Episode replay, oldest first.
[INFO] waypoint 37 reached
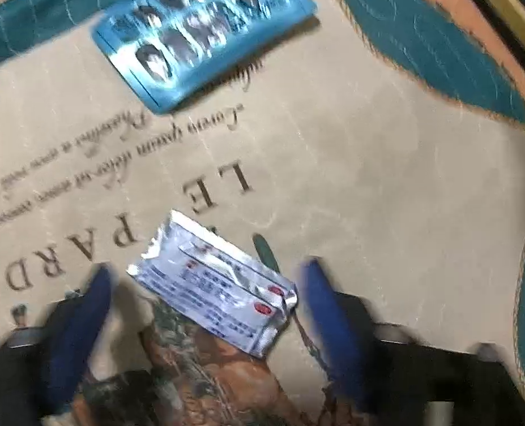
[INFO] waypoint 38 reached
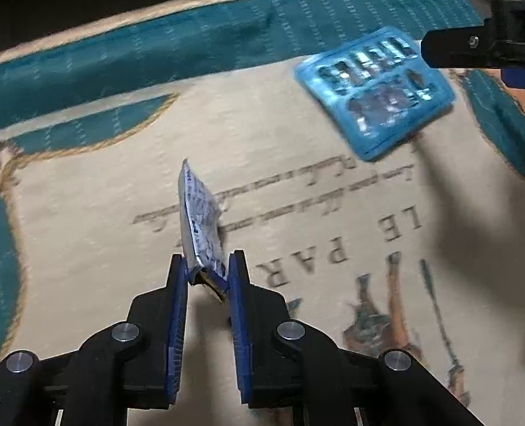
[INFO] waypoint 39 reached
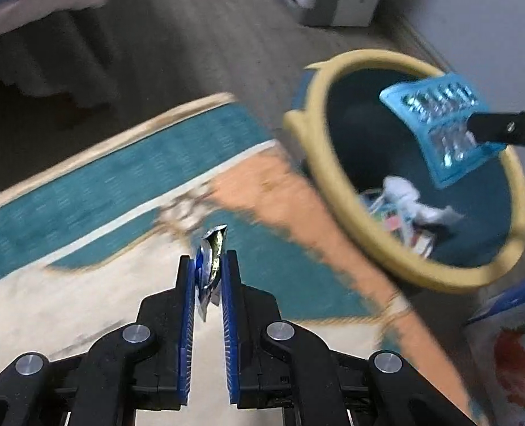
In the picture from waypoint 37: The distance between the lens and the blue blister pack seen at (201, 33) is 0.14 m.
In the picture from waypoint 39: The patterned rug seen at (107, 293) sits 0.21 m from the camera.
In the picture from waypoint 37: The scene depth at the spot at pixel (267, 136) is 0.14 m.
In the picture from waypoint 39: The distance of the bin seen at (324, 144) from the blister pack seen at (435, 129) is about 0.09 m.
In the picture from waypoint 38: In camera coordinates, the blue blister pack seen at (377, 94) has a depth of 0.19 m.
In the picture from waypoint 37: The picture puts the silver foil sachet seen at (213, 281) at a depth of 0.12 m.
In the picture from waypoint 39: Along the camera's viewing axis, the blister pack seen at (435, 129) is 0.19 m out.
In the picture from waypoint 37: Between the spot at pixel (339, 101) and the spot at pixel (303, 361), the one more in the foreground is the spot at pixel (303, 361).
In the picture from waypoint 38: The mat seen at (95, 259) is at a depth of 0.14 m.
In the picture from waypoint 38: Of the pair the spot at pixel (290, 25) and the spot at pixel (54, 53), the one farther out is the spot at pixel (290, 25).
